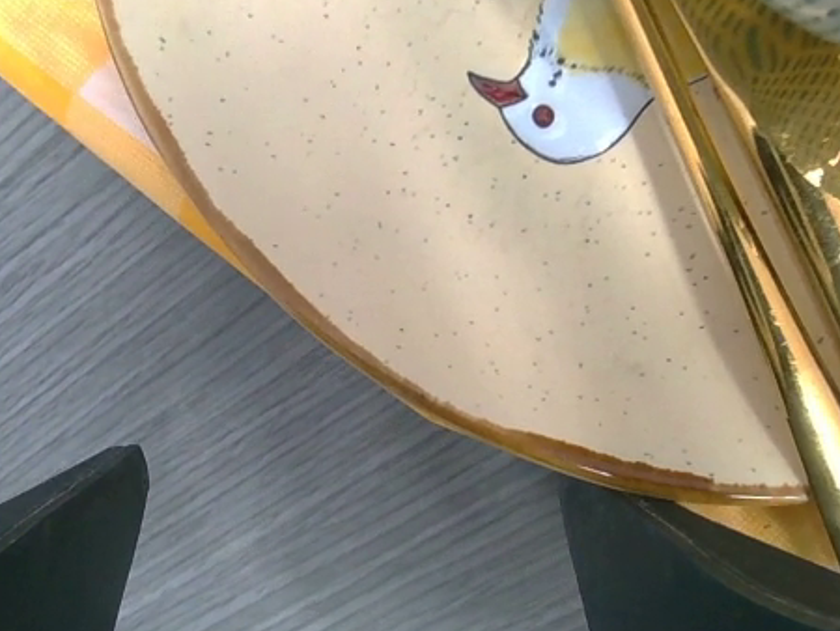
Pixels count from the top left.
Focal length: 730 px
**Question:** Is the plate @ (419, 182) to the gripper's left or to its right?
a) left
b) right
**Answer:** b

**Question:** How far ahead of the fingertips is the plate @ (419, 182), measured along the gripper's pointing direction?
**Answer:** 1.0 centimeters.

